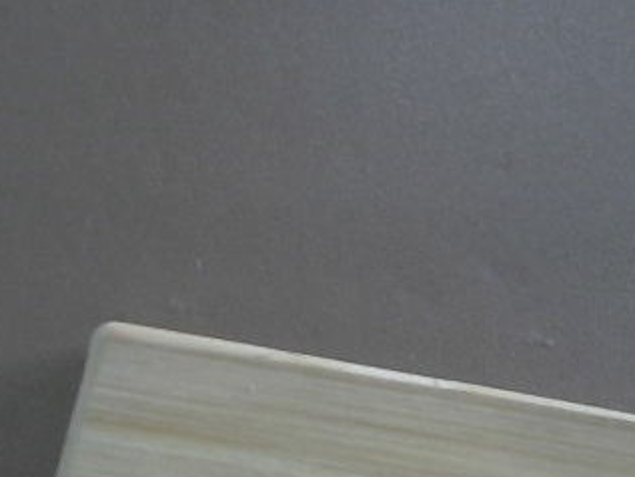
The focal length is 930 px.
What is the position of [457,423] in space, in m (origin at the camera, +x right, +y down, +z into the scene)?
(0.025, 0.033, 0.165)

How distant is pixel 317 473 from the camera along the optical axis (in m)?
0.162

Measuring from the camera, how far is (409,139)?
0.664ft

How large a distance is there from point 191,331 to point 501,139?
0.078 m

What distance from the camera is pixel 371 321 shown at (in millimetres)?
189

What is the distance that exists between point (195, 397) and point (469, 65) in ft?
0.318

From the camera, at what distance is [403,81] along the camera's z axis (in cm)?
20.7

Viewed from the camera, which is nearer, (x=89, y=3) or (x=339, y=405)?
(x=339, y=405)

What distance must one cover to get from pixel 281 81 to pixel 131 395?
0.079 meters

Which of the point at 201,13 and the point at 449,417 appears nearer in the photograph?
the point at 449,417

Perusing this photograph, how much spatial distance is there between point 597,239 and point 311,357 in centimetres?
6.9

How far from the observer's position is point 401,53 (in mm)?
209

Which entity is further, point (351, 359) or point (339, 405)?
point (351, 359)

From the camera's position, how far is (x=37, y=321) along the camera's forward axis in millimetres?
189

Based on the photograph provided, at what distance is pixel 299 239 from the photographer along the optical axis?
0.639 ft

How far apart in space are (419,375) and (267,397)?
0.035 metres

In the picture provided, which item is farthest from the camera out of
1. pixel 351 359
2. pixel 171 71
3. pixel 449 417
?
pixel 171 71

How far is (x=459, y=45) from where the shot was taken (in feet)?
0.689

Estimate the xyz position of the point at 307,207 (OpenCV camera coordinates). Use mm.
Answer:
(-2, -7, 197)

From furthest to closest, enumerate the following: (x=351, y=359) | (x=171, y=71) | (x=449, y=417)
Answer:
(x=171, y=71) > (x=351, y=359) > (x=449, y=417)

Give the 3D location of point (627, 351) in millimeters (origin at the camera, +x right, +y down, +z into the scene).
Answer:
(63, 23, 188)

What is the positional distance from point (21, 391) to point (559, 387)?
0.355 feet

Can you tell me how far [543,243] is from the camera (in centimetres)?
19.5
